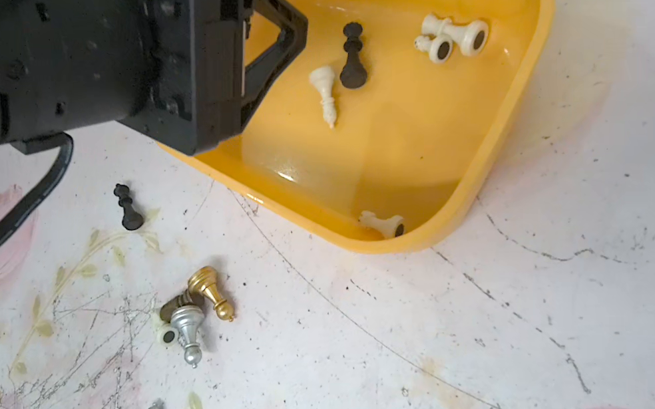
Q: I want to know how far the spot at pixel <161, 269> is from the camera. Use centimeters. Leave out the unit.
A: 36.7
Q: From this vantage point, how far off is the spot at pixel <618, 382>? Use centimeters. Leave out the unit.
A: 22.6
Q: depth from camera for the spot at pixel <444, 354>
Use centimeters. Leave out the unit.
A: 26.0
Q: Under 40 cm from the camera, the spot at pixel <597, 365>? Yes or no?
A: Yes
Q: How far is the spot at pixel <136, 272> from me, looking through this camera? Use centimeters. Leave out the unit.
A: 37.8
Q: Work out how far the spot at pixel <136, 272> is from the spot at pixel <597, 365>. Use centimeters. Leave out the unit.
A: 33.8
